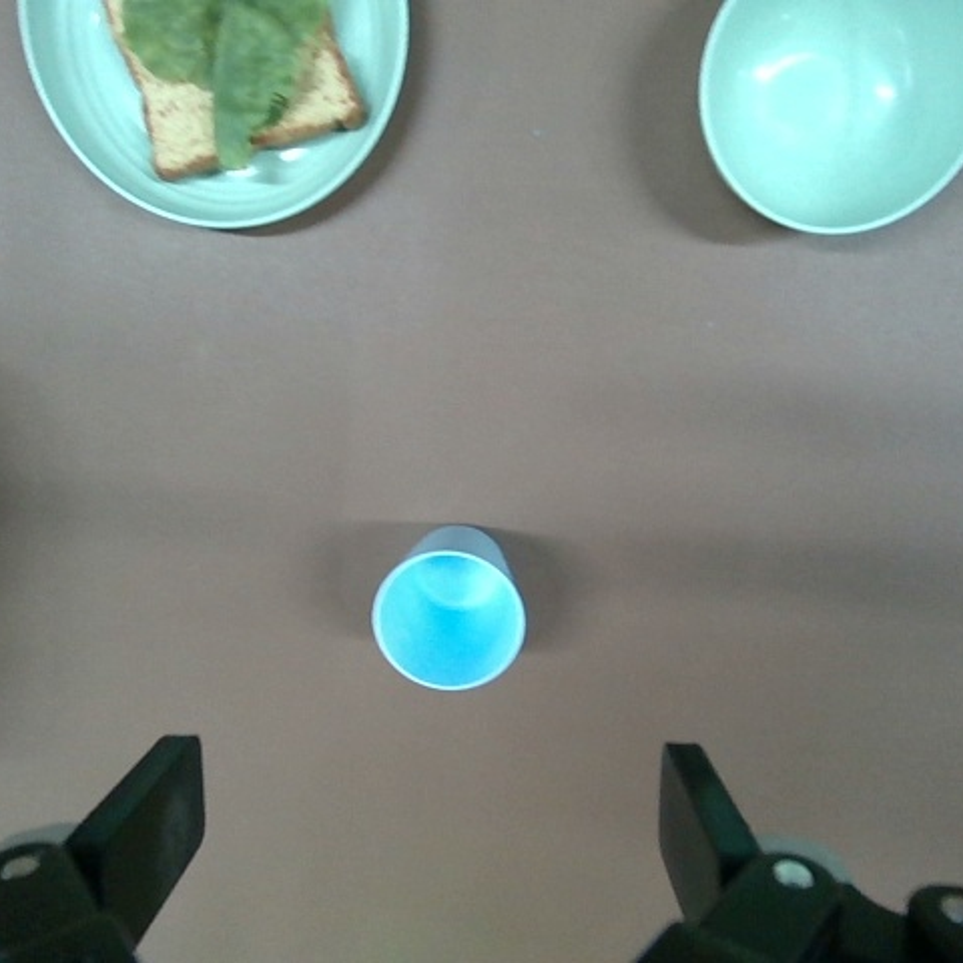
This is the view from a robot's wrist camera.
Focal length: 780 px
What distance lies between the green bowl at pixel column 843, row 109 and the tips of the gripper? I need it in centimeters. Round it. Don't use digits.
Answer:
Forty centimetres.
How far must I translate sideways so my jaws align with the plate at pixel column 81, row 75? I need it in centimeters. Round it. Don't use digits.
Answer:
Left twenty centimetres.
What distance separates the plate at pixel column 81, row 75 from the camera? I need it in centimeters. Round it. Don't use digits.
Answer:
Forty-one centimetres.
